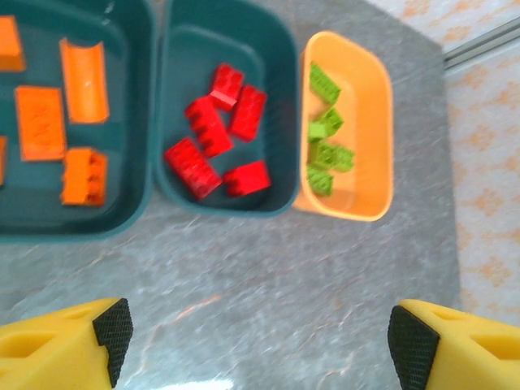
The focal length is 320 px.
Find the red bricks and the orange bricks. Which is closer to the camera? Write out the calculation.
Red bricks: at (207, 125), depth ≈ 35.1 cm
Orange bricks: at (41, 122), depth ≈ 28.2 cm
Depths: 28.2 < 35.1
Closer: orange bricks
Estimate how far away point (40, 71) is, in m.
0.299
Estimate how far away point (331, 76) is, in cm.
49.7
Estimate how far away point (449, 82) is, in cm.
75.6
